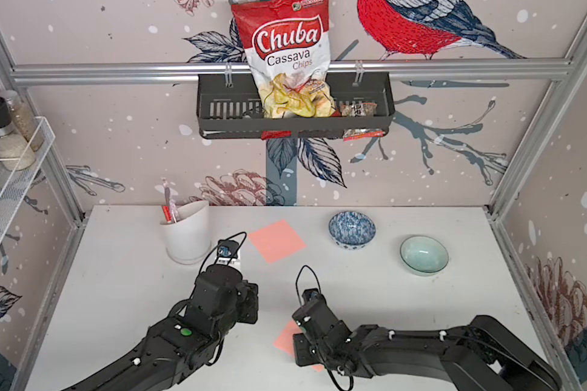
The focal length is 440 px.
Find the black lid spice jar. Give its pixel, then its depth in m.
(14, 151), 0.849 m
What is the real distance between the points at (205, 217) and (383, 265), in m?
0.467
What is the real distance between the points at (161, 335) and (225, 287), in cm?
11.1
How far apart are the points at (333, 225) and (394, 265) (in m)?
0.186
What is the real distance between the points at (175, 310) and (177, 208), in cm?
48.1
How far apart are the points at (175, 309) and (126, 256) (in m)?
0.534
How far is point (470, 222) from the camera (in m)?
1.216
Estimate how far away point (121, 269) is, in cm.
110.9
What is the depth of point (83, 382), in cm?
50.4
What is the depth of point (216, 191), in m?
1.244
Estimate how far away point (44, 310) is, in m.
1.103
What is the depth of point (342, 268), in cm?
111.2
